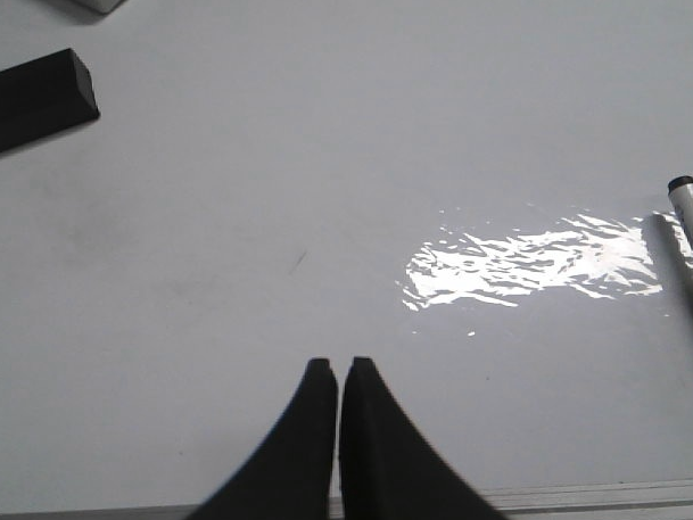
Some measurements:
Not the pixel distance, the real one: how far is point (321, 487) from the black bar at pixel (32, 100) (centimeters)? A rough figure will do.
41 cm
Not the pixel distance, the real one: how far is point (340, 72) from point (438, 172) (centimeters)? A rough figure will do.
11 cm
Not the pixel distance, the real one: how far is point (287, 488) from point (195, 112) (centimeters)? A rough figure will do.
37 cm
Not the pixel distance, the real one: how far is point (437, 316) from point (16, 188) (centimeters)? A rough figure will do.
30 cm
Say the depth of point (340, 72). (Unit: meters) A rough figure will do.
0.40 m
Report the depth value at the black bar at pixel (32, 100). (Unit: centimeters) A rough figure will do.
39 cm
